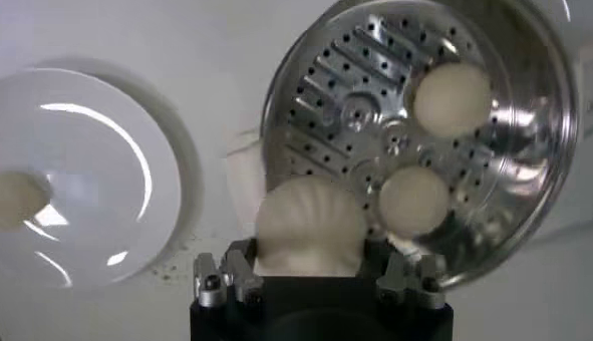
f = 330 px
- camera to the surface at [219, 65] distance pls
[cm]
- Depth: 46.5cm.
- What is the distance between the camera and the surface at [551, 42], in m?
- The surface at [551, 42] sits about 0.294m away.
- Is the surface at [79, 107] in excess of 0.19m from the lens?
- yes
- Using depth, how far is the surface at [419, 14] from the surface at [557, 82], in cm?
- That's roughly 14.5cm.
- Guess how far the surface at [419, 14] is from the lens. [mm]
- The depth is 338mm.
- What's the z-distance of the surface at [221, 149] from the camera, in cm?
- Close to 49.6cm.
